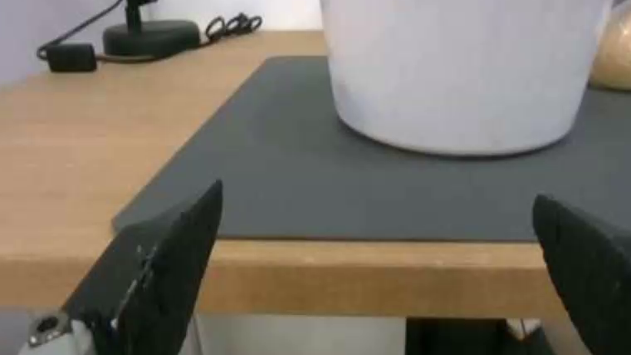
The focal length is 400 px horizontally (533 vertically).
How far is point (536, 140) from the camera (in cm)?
26.7
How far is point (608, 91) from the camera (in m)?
0.39
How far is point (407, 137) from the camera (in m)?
0.27
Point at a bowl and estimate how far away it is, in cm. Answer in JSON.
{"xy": [467, 46], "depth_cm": 23.6}
